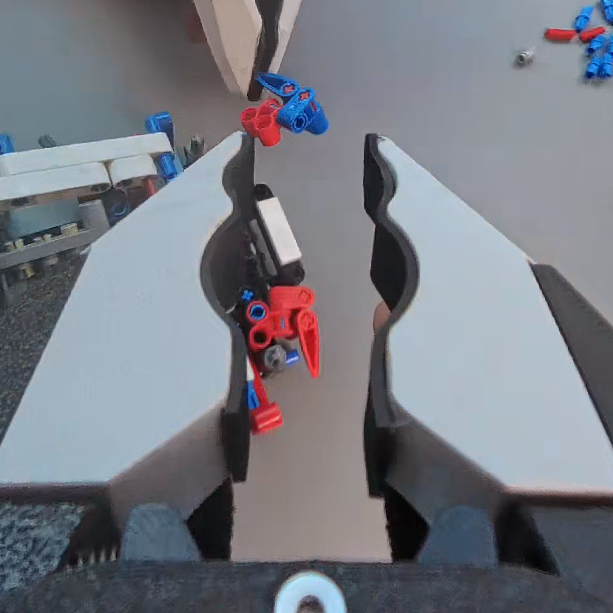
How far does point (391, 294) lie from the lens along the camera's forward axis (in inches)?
4.32

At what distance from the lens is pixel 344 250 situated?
0.783 feet

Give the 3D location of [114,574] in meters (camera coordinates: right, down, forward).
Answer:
(-0.017, 0.022, 0.057)

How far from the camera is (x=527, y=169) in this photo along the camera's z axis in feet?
0.862

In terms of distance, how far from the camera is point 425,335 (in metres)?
0.083

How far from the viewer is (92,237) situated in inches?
7.32

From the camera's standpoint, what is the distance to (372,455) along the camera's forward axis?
216 mm

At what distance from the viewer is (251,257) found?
0.214m

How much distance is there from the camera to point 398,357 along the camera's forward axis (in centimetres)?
8.0

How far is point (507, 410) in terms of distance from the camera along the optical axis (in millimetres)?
74
